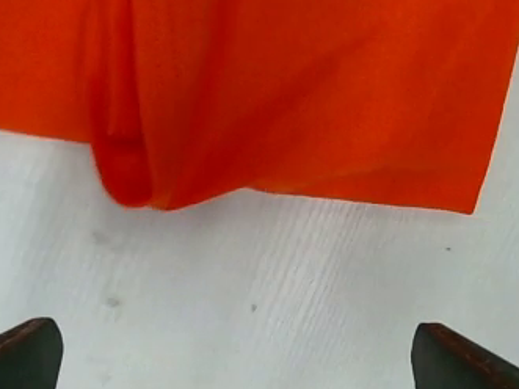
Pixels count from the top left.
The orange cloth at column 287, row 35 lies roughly 13.9 cm from the fingertips.
